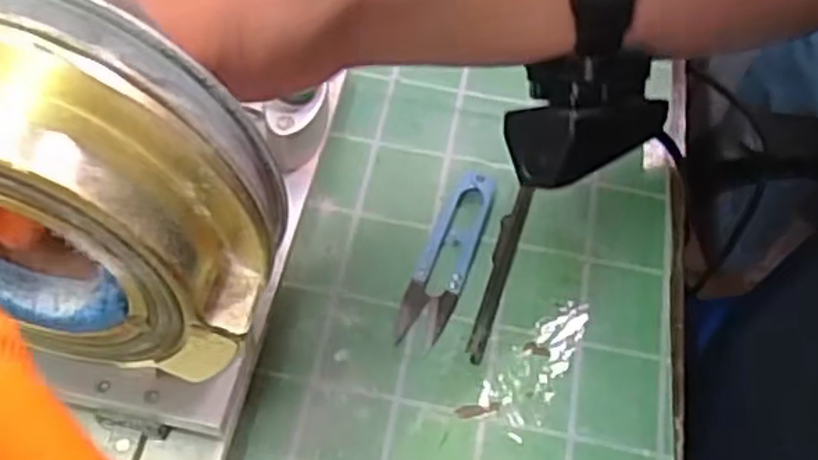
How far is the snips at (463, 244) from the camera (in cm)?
38.3
